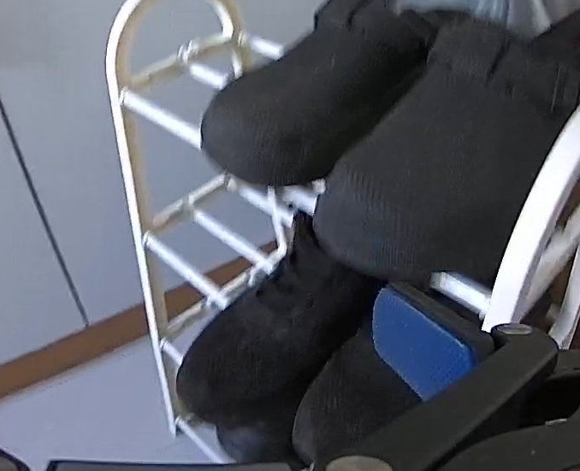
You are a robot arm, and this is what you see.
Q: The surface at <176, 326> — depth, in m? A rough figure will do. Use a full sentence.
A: The distance from the camera to the surface at <176, 326> is 0.78 m.
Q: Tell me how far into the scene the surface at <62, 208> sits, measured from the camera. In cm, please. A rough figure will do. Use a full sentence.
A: The surface at <62, 208> appears at a camera distance of 80 cm.
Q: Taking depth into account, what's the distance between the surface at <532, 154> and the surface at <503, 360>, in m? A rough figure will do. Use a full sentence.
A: The 3D distance between the surface at <532, 154> and the surface at <503, 360> comes to 0.29 m.
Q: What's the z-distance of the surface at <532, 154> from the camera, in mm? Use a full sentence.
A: The range from the camera to the surface at <532, 154> is 347 mm.
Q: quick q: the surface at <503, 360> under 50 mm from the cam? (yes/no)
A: no
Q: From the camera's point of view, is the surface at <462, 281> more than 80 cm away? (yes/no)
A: no
